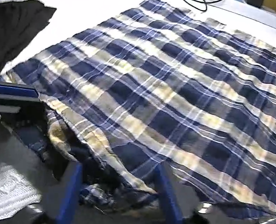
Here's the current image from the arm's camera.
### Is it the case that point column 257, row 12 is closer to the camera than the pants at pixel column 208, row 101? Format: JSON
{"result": false}

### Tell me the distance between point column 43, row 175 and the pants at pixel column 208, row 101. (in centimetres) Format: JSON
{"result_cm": 14.5}

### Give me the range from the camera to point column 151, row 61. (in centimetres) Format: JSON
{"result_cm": 21.1}

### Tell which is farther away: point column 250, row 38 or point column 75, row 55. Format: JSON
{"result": "point column 250, row 38"}

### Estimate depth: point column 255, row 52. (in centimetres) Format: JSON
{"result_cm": 24.1}

